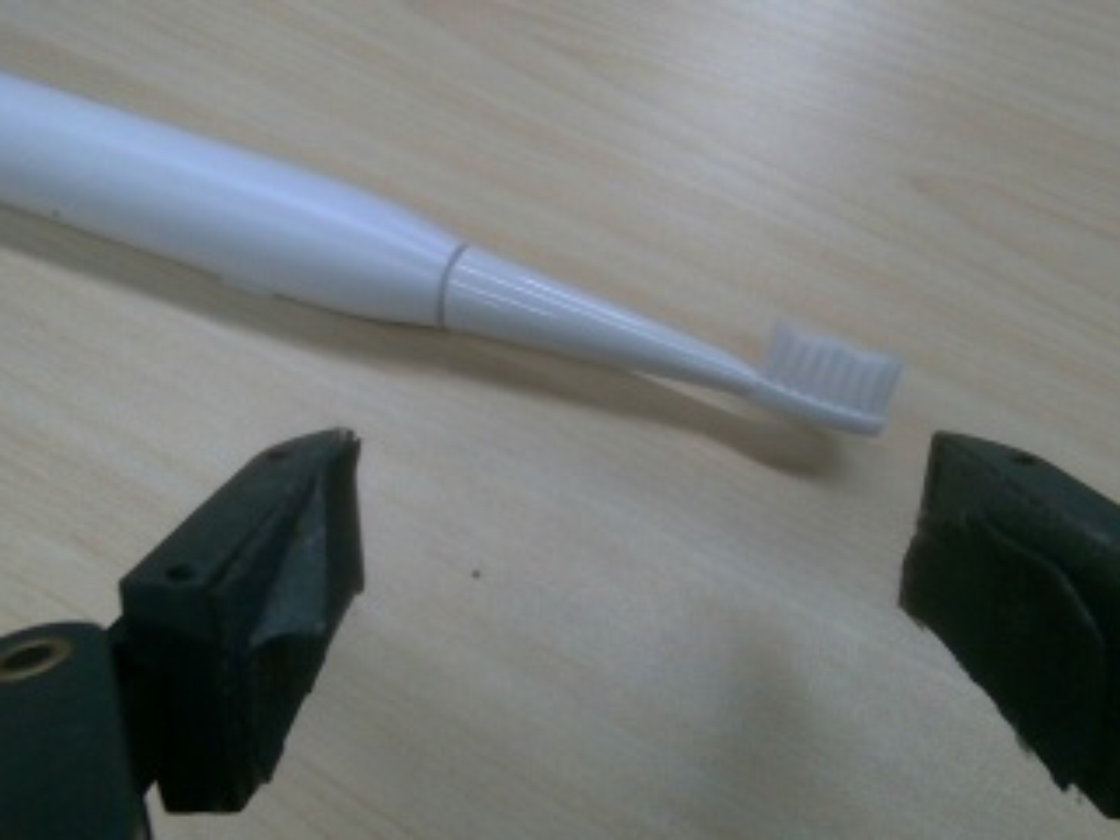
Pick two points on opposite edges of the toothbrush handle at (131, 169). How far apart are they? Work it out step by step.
Actual size: about 2.6 cm
Edges: (110, 236), (148, 119)
Apparent size = sqrt((148 - 110)^2 + (236 - 119)^2) = 123 px
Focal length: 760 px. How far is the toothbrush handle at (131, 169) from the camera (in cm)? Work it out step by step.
Depth = focal length * actual size / apparent size = 760 * 2.6 / 123 = 16.1 cm
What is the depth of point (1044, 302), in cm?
17.3
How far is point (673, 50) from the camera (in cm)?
20.1
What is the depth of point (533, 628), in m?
0.134
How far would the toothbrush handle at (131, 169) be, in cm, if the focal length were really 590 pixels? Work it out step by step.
Depth = focal length * actual size / apparent size = 590 * 2.6 / 123 = 12.5 cm
